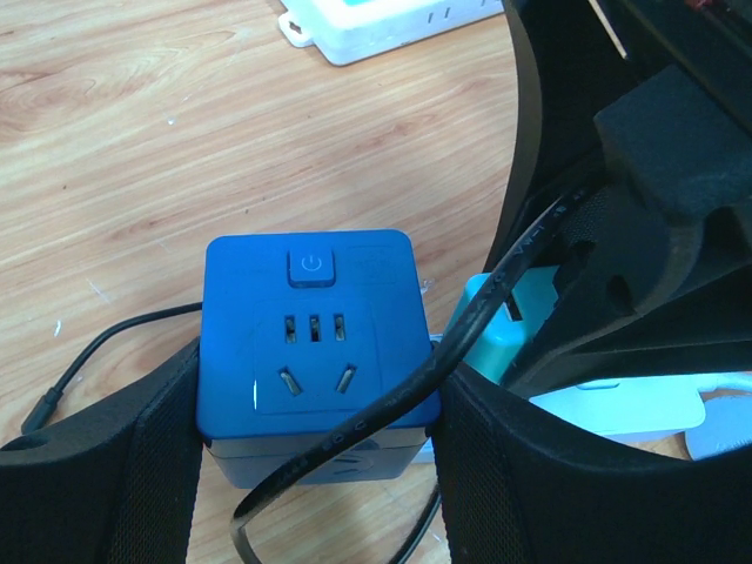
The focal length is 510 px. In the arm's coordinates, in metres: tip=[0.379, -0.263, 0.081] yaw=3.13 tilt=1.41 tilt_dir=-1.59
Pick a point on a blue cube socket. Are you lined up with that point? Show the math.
Blue cube socket: pixel (315, 328)
Going straight down, the gripper lands at: (323, 350)
Offset right in the image ≈ -0.003 m
Offset up in the image ≈ -0.002 m
Image right, in the arm's axes = (cos(yaw), sin(yaw)) = (cos(3.13), sin(3.13)) = (-1.000, 0.012)
Image up, in the arm's axes = (-sin(yaw), cos(yaw)) = (-0.012, -1.000)
Move = offset right × image right + offset up × image up = -0.003 × (-1.000, 0.012) + (-0.002) × (-0.012, -1.000) = (0.003, 0.002) m
New position = tip + move = (0.379, -0.263) + (0.003, 0.002) = (0.382, -0.261) m
Distance to move = √(0.003² + 0.002²) = 0.004 m
Lined up (within 0.02 m)? 0.004 < 0.02, so yes
